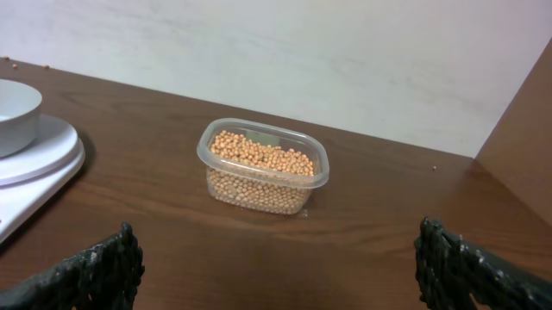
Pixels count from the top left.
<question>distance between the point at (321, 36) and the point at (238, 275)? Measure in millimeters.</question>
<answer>Close to 458 mm.</answer>
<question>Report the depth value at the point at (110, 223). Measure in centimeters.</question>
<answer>It's about 28.7 cm away.</answer>
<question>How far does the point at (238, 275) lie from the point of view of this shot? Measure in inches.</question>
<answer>The depth is 10.6 in.</answer>
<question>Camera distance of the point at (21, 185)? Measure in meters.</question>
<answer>0.272 m, roughly.</answer>
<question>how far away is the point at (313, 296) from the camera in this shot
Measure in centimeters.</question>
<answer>It's 26.6 cm away.</answer>
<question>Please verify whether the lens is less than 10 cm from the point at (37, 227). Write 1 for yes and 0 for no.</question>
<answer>0</answer>
